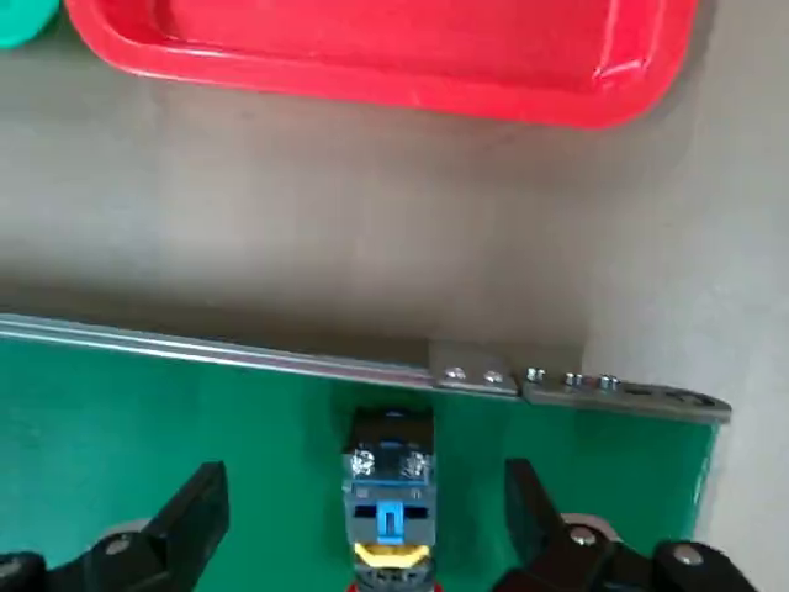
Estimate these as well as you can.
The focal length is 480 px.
For the fingers to point straight at the red tray at (557, 62), how much horizontal and vertical travel is needed?
Right 84 millimeters, then up 156 millimeters.

Please estimate how far the green tray at (105, 428) lies ahead of the gripper tips along its pointing axis.
36 millimeters.

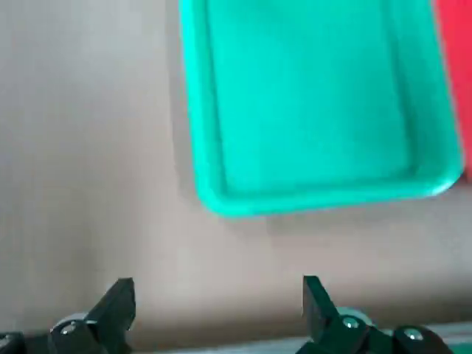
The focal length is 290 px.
For the fingers to point straight at the green tray at (320, 105), how much horizontal and vertical travel is needed?
Right 102 millimeters, then up 117 millimeters.

Please estimate how far the red tray at (454, 12) lies ahead of the gripper tips along its pointing axis.
197 millimeters.

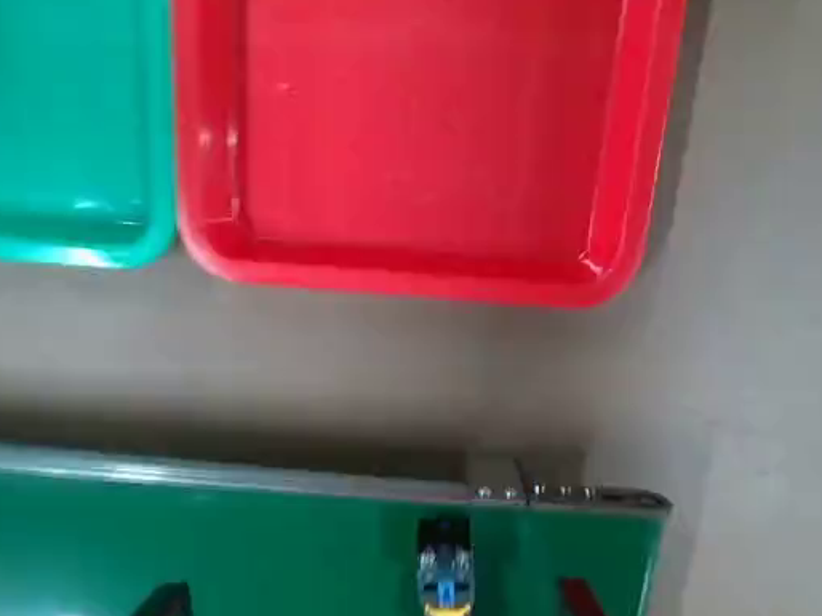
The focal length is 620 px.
For the fingers to point straight at the red tray at (448, 140), how much horizontal and vertical travel is needed?
Right 28 millimeters, then up 162 millimeters.

Please estimate how far the green tray at (32, 549) lies ahead of the gripper tips along its pointing axis.
205 millimeters.

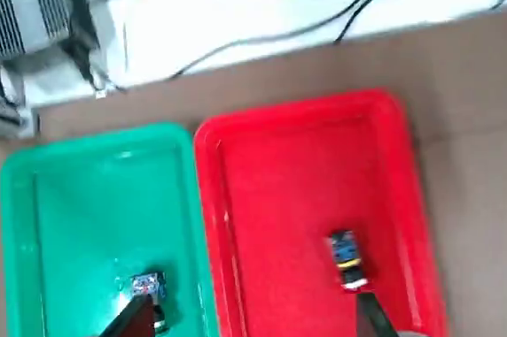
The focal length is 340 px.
For the fingers to point straight at the red tray at (292, 173), how much horizontal and vertical travel is needed?
Right 27 millimeters, then up 21 millimeters.

Please estimate how far the red tray at (292, 173) lies ahead of the gripper tips along its pointing axis.
301 millimeters.

